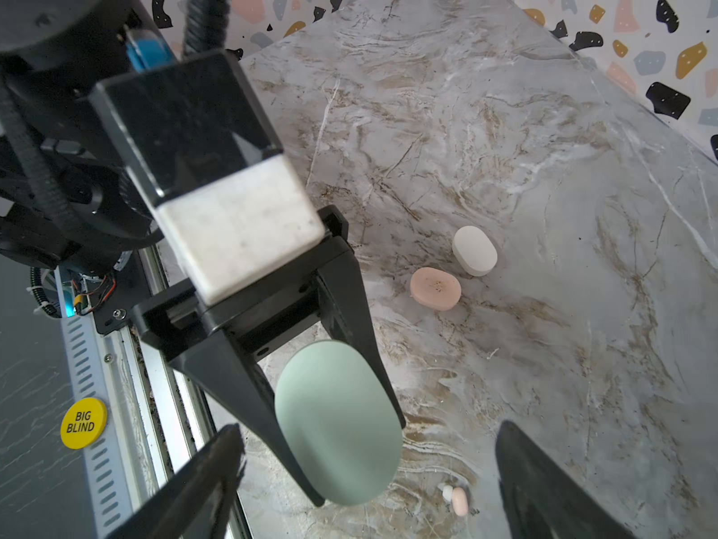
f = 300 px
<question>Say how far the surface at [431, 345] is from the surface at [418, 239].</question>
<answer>Approximately 12.9 cm</answer>
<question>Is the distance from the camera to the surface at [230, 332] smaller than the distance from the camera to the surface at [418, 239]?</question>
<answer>Yes</answer>
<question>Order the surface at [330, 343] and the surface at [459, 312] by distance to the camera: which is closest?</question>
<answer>The surface at [330, 343]</answer>
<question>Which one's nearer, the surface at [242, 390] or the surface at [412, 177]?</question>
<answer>The surface at [242, 390]</answer>
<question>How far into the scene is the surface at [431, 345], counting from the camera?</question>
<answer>Approximately 35.1 cm</answer>
